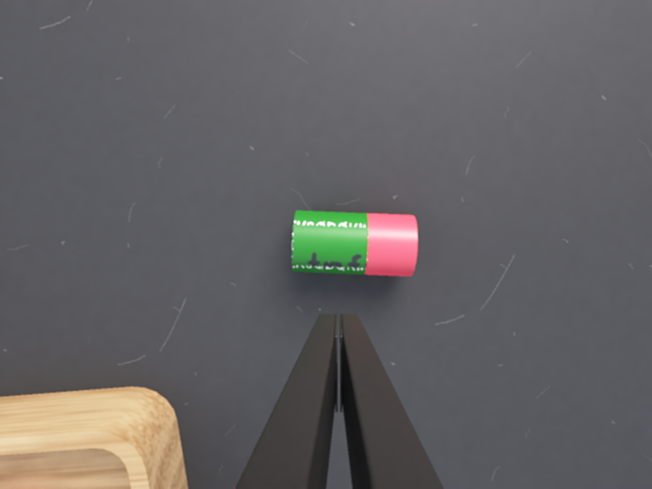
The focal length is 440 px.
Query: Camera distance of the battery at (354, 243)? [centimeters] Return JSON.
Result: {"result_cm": 17.3}
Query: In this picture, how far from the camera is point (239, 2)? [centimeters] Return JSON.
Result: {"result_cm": 18.2}
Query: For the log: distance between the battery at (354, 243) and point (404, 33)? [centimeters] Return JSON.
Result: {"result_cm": 9.1}
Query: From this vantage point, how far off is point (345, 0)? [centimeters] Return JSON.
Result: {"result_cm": 18.2}
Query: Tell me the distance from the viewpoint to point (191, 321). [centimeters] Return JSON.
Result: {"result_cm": 20.6}
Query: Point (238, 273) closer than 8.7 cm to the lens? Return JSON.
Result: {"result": false}
